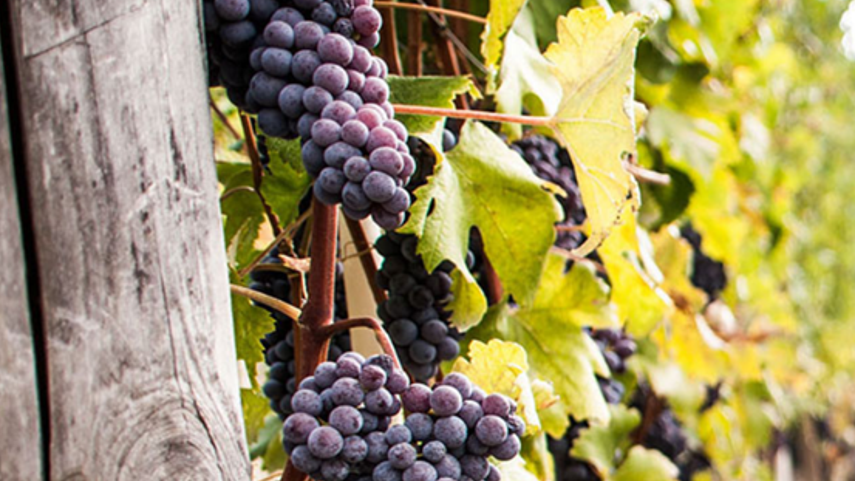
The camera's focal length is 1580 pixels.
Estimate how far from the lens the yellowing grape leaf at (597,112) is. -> around 79.4 cm
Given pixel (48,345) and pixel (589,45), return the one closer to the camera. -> pixel (48,345)
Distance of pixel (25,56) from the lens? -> around 65.0 cm
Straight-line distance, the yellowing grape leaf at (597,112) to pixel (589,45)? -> around 3.3 cm
